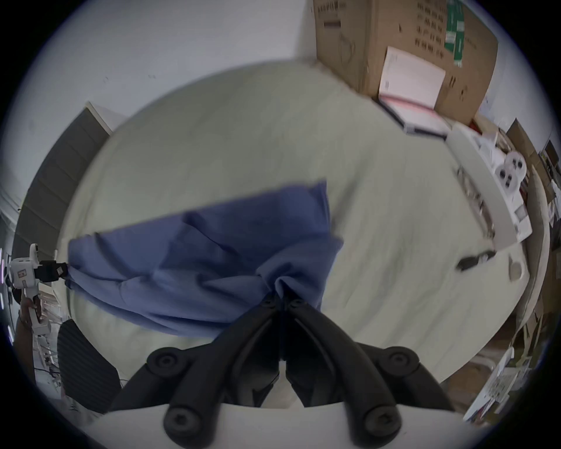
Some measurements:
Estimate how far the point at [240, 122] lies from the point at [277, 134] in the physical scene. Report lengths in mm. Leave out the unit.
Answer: 98
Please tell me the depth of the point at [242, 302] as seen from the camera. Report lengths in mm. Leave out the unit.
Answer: 140
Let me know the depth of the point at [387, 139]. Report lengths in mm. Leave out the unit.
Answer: 229
